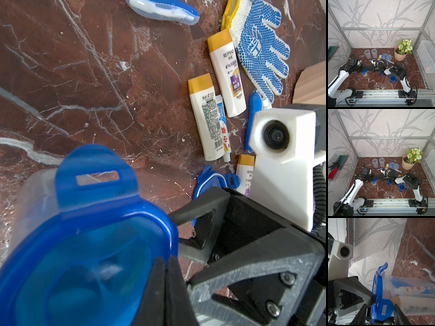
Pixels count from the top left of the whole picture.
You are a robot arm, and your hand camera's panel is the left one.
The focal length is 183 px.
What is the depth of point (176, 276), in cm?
7.8
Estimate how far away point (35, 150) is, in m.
0.180
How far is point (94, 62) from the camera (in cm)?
19.7
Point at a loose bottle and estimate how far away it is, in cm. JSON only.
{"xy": [226, 71], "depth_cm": 27.7}
